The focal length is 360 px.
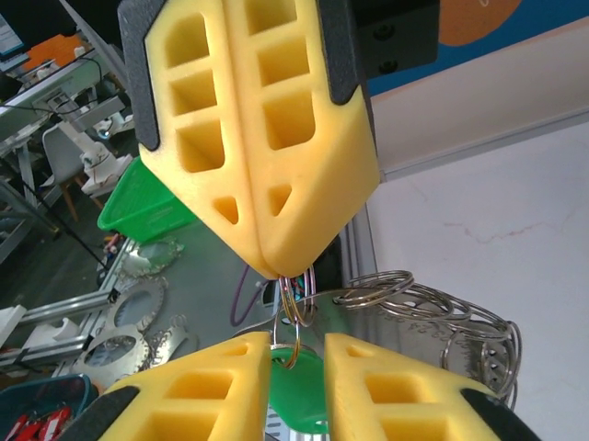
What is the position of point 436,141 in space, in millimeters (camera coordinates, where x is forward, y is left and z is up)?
(752, -301, 166)

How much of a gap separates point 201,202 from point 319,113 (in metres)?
0.031

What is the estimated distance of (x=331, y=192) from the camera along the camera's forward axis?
75mm

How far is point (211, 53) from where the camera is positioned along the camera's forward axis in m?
0.076

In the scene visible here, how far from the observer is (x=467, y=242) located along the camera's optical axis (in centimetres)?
52.2

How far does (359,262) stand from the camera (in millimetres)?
580

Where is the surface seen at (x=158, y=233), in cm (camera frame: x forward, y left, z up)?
(88.7, 32.9, -3.3)

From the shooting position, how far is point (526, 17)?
59.1 cm

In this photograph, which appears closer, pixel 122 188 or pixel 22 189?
pixel 122 188

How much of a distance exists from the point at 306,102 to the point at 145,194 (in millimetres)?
1074

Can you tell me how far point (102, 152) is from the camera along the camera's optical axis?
1.275m

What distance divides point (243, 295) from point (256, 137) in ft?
1.896

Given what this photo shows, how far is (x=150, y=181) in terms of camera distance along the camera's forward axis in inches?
43.31

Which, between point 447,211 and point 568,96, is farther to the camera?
point 568,96

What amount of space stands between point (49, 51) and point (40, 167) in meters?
1.187

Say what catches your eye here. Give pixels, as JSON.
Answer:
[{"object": "green key", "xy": [311, 400]}, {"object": "green bin", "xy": [147, 207]}]

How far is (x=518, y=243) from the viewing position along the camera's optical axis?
48.8 centimetres

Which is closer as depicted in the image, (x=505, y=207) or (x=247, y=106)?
(x=247, y=106)
